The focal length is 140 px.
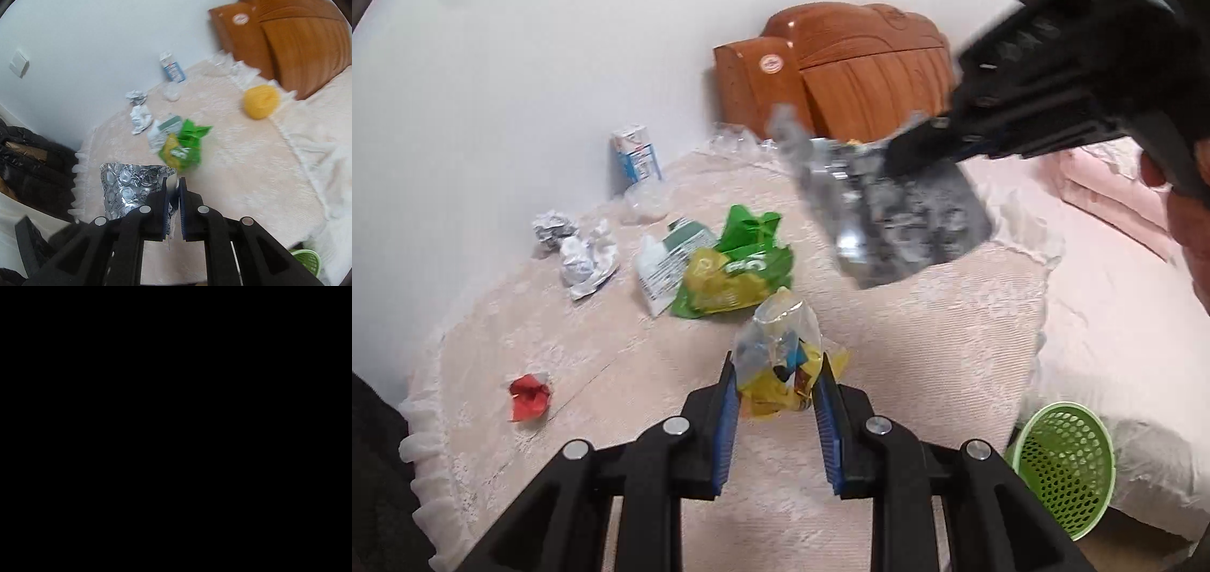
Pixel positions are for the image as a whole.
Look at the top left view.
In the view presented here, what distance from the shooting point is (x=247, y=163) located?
22.9 centimetres

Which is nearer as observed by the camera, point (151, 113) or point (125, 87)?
point (151, 113)

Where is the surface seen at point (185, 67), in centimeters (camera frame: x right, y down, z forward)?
(3.6, -28.0, 48.2)

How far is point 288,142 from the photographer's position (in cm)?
20.5

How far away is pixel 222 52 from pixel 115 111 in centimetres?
47.4

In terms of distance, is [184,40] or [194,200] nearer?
[194,200]

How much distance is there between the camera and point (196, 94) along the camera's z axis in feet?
1.268

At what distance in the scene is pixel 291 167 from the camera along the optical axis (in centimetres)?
18.3

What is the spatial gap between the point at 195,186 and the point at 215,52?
0.478m

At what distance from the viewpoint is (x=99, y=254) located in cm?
4.4

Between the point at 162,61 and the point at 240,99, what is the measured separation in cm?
25.3

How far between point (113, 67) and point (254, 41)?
0.475 meters

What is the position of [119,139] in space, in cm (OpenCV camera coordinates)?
(-18.4, -1.2, 44.0)

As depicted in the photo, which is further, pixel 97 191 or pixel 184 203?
pixel 97 191

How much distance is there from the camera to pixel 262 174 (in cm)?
20.6

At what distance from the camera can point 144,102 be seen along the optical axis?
0.481m

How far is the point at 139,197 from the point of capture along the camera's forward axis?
126mm
